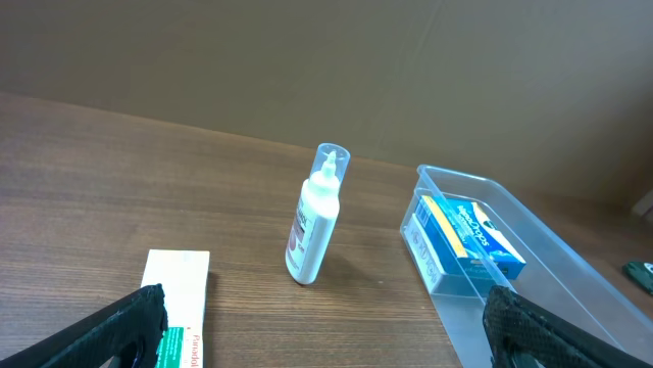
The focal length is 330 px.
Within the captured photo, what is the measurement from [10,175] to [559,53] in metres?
0.83

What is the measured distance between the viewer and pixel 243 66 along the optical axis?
52.9cm

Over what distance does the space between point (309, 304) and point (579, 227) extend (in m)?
0.63

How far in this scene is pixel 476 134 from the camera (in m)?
0.66

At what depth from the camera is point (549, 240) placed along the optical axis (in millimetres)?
368

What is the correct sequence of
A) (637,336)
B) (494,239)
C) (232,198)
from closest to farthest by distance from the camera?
(637,336) < (494,239) < (232,198)

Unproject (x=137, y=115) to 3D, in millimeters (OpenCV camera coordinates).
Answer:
(-315, -116, 544)

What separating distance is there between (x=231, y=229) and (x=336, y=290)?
0.446 feet

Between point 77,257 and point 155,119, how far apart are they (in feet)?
1.07

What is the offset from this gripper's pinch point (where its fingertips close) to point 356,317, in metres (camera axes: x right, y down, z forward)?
(0.028, 0.092, 0.220)

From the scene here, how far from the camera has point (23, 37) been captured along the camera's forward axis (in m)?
0.46

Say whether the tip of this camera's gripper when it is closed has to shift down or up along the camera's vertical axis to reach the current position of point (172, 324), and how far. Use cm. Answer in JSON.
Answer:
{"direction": "down", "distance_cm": 6.2}

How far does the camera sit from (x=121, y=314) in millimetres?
76

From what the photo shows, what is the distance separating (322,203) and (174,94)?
0.38 meters

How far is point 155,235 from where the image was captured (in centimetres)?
33.4

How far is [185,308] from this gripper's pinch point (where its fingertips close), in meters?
0.19

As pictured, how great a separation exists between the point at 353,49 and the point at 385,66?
0.208 feet

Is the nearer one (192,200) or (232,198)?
(192,200)

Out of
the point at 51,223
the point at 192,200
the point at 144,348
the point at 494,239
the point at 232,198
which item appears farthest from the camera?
the point at 232,198

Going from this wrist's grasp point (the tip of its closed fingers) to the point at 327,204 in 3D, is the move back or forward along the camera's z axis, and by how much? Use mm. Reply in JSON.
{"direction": "forward", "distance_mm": 195}

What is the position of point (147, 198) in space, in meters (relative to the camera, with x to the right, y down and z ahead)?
(-0.208, 0.016, 0.379)

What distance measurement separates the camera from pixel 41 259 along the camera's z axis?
27.6cm

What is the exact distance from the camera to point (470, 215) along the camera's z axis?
0.40 m

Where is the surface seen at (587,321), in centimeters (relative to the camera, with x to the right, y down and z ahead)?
(24.8, 13.0, 31.3)

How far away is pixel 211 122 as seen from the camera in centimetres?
56.9

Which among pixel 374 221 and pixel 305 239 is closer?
pixel 305 239
